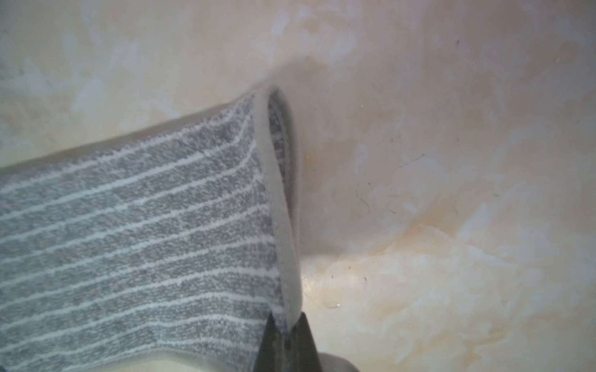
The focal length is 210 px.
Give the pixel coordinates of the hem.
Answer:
(279, 225)

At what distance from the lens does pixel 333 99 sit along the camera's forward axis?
117 millimetres

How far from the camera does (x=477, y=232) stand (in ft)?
0.429

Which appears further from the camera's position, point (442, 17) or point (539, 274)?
point (539, 274)

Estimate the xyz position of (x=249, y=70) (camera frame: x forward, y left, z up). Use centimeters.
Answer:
(11.4, 2.5, 6.2)

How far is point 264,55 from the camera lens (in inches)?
4.45

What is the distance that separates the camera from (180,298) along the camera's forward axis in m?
0.130

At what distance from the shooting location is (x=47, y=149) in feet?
0.392

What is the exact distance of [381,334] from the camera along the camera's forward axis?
143mm

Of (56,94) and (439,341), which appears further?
(439,341)

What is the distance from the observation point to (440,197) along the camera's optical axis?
12.7 centimetres

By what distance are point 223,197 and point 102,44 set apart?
0.099m

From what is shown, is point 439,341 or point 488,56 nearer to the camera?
point 488,56

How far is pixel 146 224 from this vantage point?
12.1 cm

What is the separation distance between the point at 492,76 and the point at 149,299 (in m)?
0.234

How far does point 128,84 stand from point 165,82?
2.1 cm

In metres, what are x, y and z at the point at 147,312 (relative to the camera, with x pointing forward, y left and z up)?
(0.131, 0.093, -0.070)

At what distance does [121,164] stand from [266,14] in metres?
0.111
